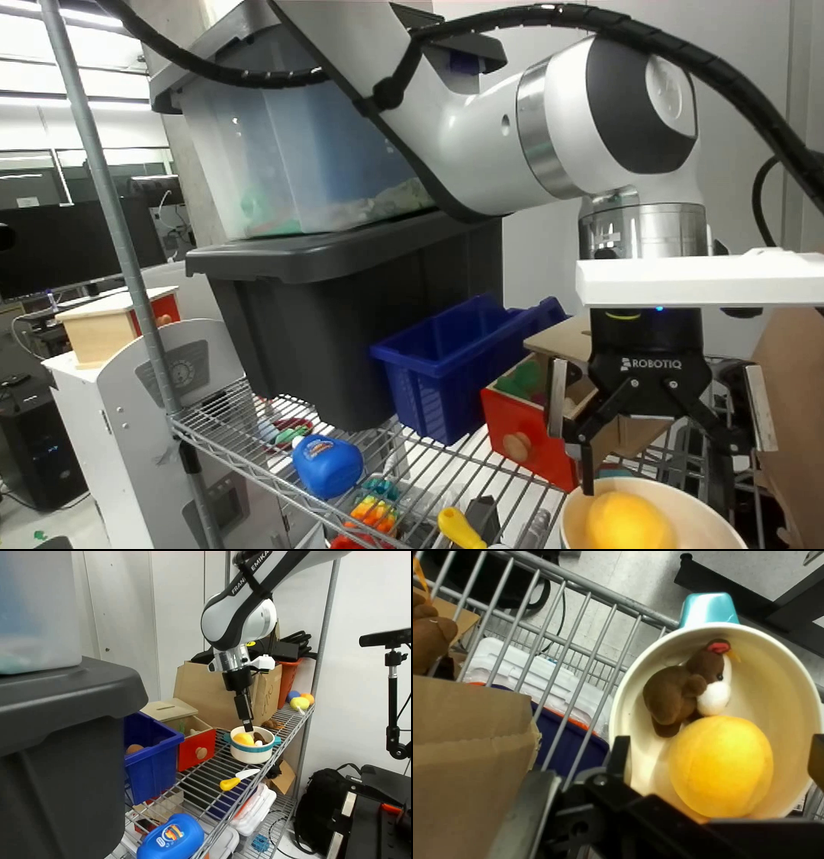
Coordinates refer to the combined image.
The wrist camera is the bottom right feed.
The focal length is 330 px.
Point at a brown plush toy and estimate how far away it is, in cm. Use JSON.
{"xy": [667, 694], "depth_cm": 19.8}
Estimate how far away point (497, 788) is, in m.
0.20
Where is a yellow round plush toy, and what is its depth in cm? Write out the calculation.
Pixel: (722, 771)
Endpoints: (668, 768), (773, 765)
Size in pixels = √((773 - 668)² + (768 - 765)²) = 105 px
Actual size ≈ 6.3 cm
Depth = focal length · actual size / size in pixels = 330 · 6.3 / 105 = 19.8 cm
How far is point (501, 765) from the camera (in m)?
0.20
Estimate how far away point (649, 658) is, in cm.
19.2
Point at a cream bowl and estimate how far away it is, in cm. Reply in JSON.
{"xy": [779, 681], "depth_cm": 20.4}
